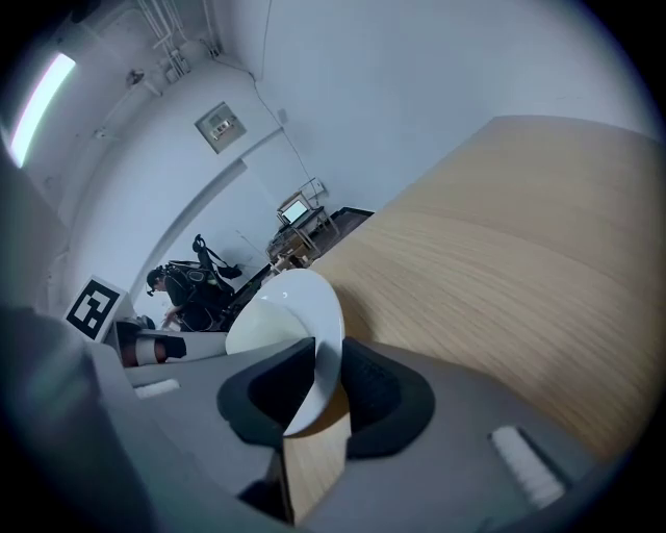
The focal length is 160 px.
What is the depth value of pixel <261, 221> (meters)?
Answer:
1.80 m
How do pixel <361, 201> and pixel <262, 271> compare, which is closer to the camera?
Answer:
Pixel <361, 201>
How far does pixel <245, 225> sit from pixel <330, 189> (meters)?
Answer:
1.12 m
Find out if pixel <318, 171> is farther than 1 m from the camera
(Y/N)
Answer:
Y
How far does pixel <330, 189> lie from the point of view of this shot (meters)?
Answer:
1.77 m
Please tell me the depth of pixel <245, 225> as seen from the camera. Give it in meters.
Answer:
1.75 m
